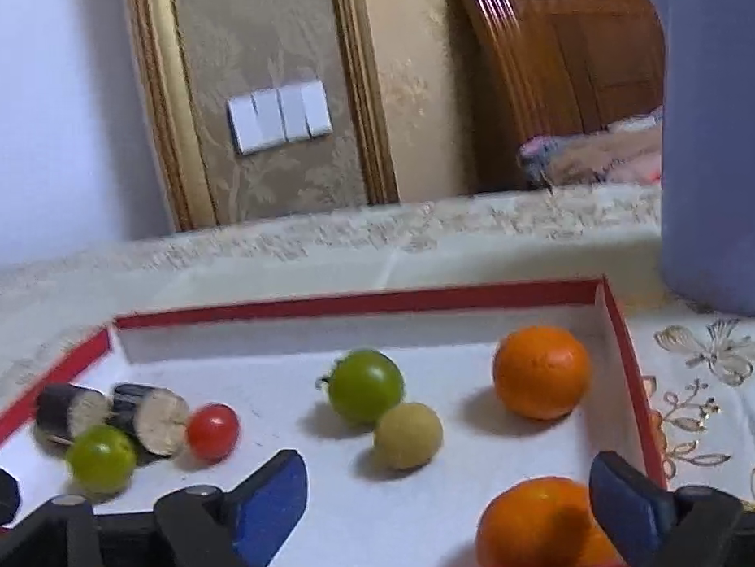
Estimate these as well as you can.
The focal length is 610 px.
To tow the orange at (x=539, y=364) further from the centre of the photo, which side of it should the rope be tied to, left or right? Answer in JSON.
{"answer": "right"}
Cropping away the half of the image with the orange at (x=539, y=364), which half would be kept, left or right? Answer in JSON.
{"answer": "left"}
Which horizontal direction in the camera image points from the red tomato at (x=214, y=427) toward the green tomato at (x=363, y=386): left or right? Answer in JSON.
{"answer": "right"}
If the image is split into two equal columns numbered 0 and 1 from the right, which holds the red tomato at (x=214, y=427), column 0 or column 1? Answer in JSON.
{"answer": "column 1"}
